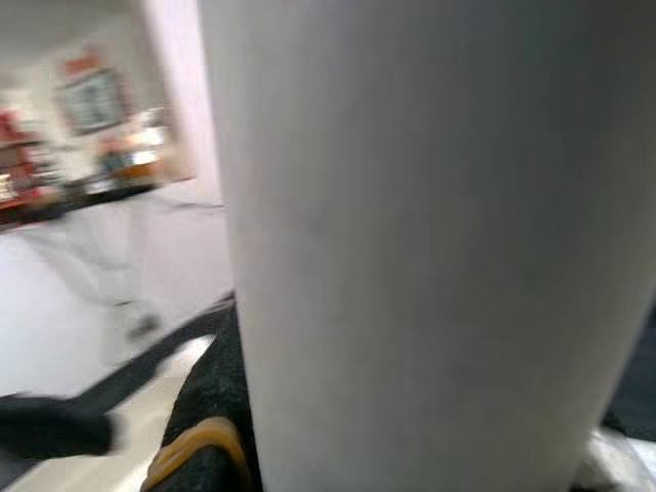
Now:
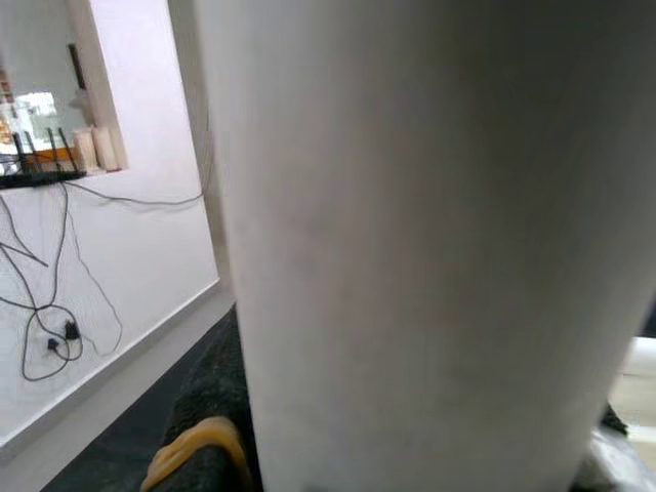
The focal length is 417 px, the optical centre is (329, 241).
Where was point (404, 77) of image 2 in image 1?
out of view
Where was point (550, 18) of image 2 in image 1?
out of view
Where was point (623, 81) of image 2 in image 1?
out of view
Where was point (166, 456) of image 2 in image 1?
on the gripper
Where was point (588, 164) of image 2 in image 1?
out of view
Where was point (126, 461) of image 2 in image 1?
out of view
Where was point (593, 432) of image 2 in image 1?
on the gripper
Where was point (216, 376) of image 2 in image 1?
on the gripper
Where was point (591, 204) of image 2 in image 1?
out of view
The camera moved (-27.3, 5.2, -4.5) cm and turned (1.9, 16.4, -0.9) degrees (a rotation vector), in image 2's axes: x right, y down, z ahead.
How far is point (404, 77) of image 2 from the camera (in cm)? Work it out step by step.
Same point in image 1: out of view, so can't triangulate
Estimated depth ~ 4.2 cm
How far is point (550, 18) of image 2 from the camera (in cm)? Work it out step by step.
Same point in image 1: out of view, so can't triangulate
Estimated depth ~ 3.9 cm
